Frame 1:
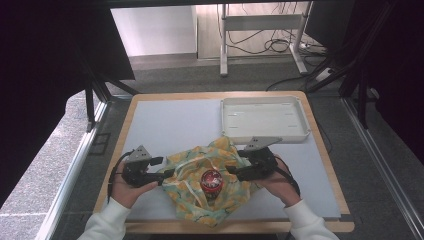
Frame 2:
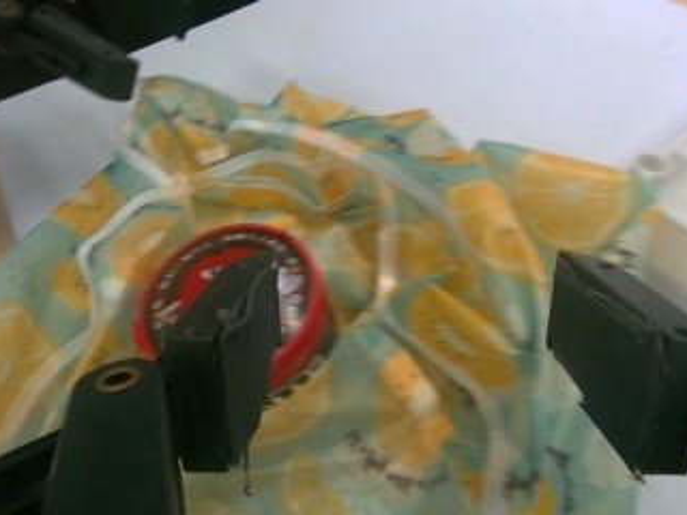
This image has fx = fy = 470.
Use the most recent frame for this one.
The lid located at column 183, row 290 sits 16.7 cm from the camera.
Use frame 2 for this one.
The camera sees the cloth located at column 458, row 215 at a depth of 18.6 cm.
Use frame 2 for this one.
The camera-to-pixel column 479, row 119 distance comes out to 30.7 cm.
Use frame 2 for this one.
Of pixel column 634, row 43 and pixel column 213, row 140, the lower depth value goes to pixel column 213, row 140.
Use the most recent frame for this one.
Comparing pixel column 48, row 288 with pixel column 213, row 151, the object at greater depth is pixel column 213, row 151.
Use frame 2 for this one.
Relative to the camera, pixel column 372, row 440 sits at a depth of 17.6 cm.
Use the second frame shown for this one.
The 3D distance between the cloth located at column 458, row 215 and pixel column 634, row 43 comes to 26.5 cm.
